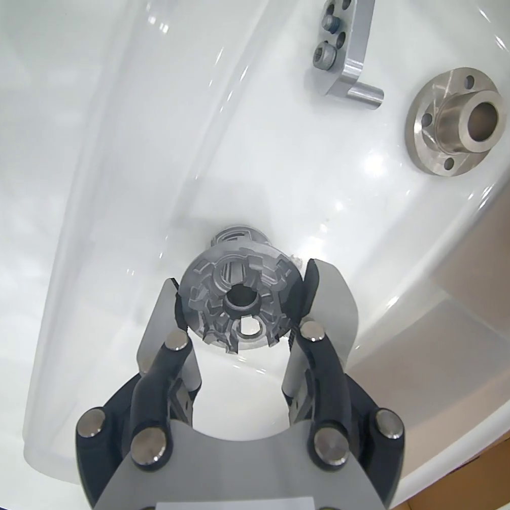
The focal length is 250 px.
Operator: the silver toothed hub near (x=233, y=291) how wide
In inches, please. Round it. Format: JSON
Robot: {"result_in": 2}
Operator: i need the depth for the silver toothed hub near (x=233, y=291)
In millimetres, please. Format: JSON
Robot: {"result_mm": 113}
